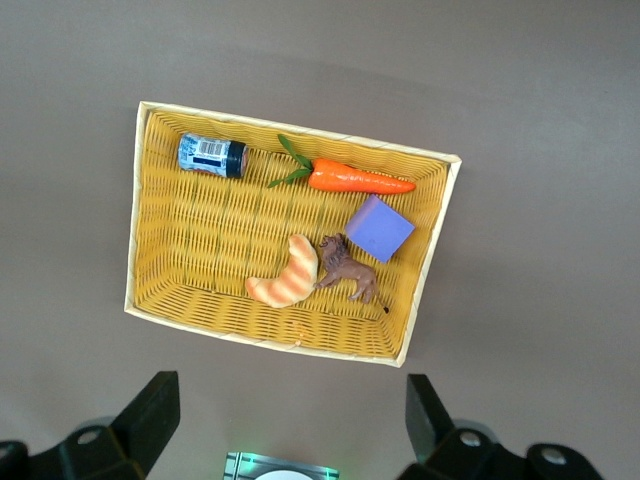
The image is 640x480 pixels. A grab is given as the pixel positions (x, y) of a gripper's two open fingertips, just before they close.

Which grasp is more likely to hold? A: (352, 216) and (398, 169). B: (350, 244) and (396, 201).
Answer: B

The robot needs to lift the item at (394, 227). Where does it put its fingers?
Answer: [[367, 256], [378, 191]]

